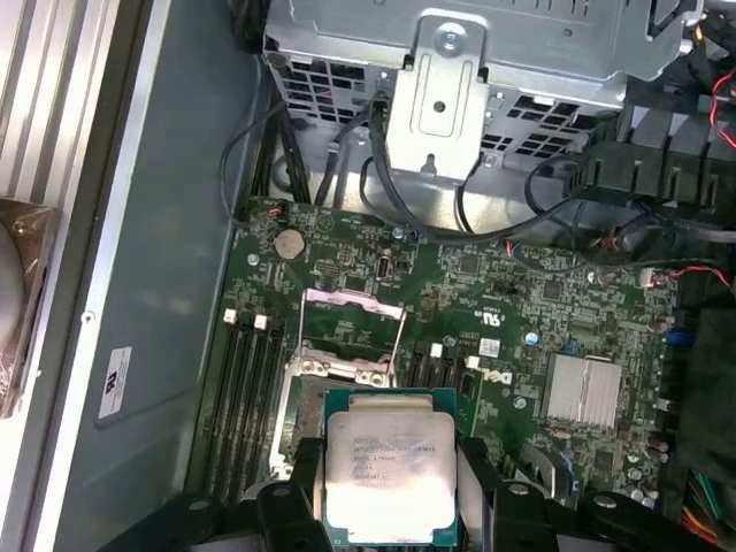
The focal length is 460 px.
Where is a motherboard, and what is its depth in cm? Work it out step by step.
Pixel: (550, 357)
Opposite edges: (212, 344), (658, 419)
Apparent span = √((658 - 212)² + (419 - 344)²) = 452 px
Real span ≈ 30.3 cm
Depth = focal length × real span / apparent span = 460 × 30.3 / 452 = 30.8 cm
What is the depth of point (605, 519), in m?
0.099
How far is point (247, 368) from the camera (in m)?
0.307
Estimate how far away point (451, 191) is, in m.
0.327
